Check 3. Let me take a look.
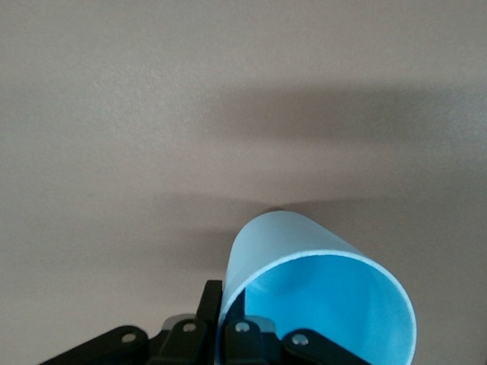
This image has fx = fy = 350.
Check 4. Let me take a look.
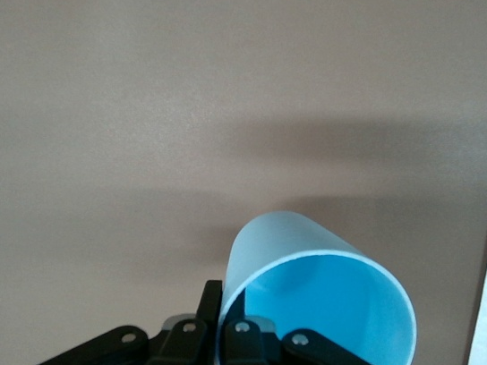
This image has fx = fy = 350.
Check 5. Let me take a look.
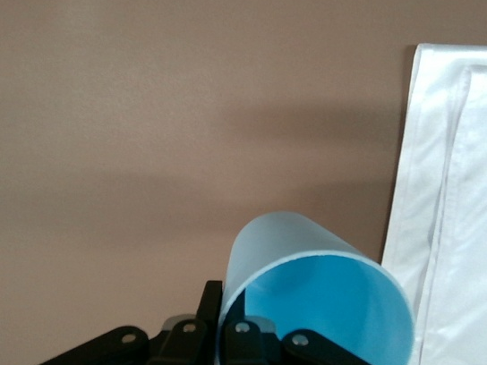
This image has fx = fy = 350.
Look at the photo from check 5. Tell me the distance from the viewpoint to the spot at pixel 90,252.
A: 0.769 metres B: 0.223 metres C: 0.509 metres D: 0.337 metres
D

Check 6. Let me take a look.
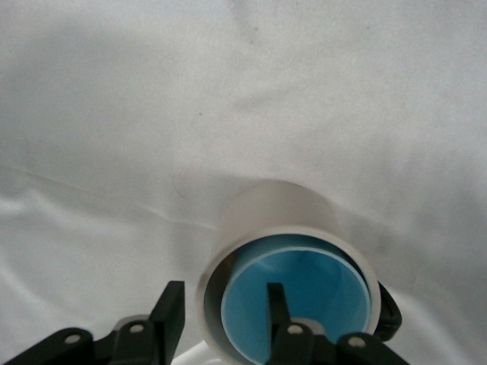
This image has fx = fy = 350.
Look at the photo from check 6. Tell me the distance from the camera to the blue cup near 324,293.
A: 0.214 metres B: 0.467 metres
A

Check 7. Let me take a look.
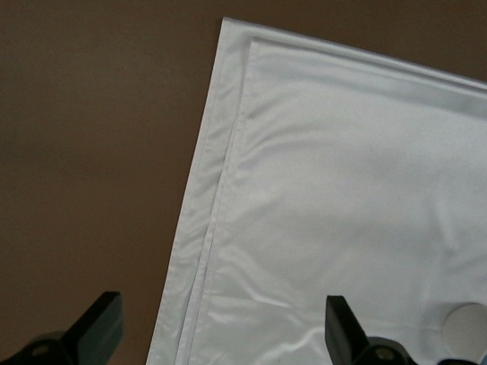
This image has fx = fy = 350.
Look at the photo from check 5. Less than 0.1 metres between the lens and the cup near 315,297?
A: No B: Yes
A

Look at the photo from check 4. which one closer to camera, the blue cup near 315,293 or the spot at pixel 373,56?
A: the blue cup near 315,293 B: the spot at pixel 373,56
A

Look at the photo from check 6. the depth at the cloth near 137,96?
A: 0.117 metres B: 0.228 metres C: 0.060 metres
B

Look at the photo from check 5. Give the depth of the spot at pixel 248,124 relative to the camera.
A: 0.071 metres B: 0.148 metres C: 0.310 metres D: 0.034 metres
C

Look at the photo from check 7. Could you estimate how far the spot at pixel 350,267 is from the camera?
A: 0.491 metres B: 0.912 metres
A

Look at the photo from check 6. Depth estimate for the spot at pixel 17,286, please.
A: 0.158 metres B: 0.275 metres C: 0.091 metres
B

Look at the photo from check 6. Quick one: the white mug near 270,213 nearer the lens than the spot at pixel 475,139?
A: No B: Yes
B

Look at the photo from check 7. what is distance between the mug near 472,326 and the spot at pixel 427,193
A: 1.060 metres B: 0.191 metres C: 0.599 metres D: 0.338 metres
B

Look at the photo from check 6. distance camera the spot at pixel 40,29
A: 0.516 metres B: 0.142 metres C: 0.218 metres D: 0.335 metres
C

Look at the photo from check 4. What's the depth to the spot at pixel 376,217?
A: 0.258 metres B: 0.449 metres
A

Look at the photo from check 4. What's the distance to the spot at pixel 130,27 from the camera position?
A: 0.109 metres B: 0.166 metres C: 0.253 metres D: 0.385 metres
C

